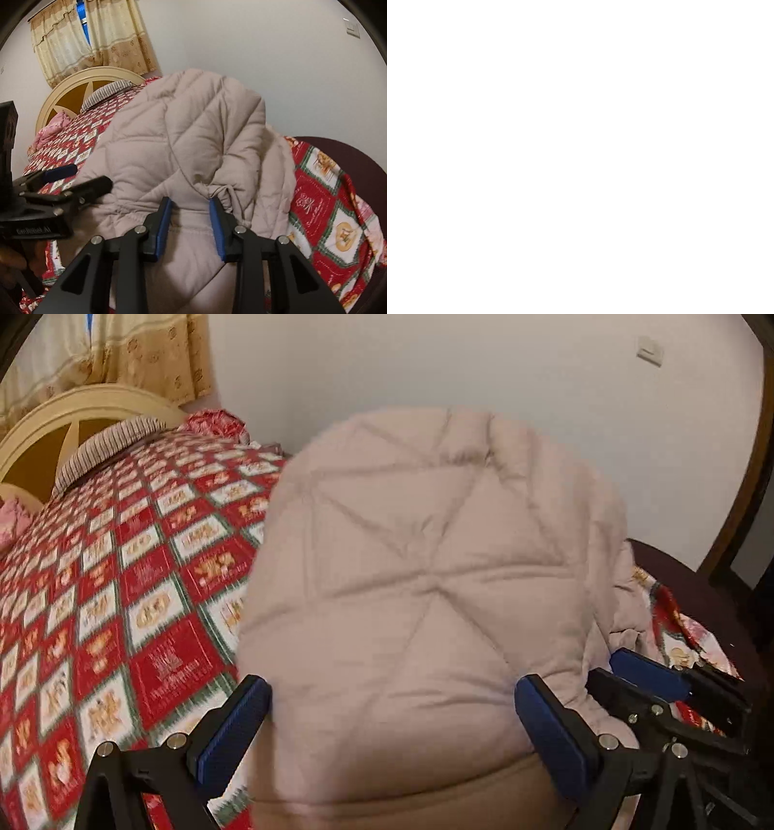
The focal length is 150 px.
pixel (108, 72) observed depth (millimeters)	1337
the cream headboard at (91, 84) depth (millimeters)	1326
pixel (188, 53) depth (from camera) (millimeters)	1558
true distance pixel (108, 72) to the cream headboard at (91, 84) (millimeters)	255
which nearer pixel (273, 122) or pixel (159, 182)	pixel (159, 182)
